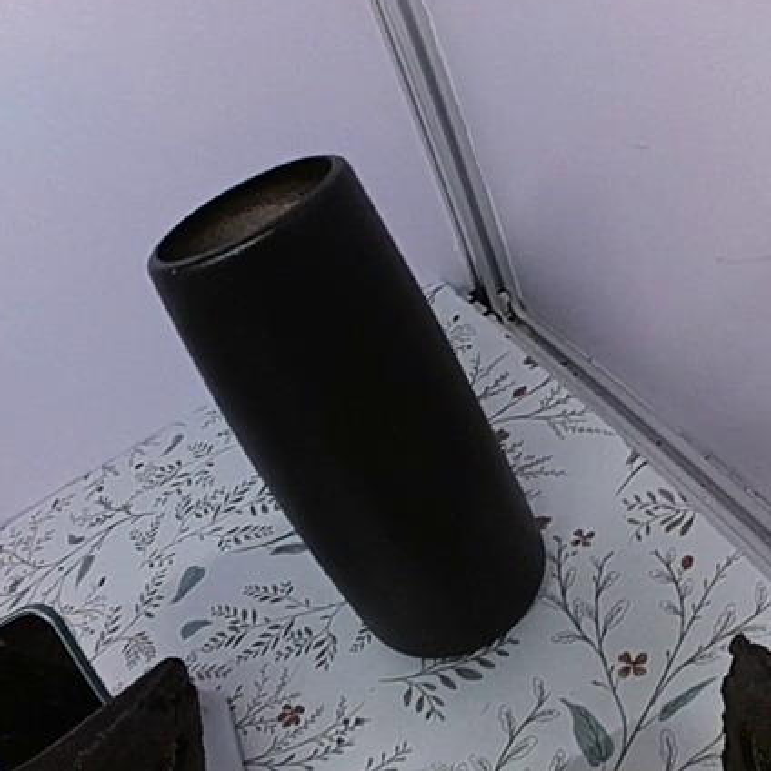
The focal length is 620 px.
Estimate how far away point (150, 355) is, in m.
0.486
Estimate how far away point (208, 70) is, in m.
0.402
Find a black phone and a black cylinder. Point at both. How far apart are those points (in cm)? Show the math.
Black phone: pixel (20, 680), depth ~ 16.9 cm
Black cylinder: pixel (308, 326), depth ~ 17.2 cm
Gap in the image plane ~ 17.2 cm
Depth gap = 17.2 - 16.9 = 0.3 cm
Straight-line distance = sqrt(gap in the image plane**2 + depth gap**2) = sqrt(17.2**2 + 0.3**2) = 17.2 cm
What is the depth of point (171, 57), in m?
0.386
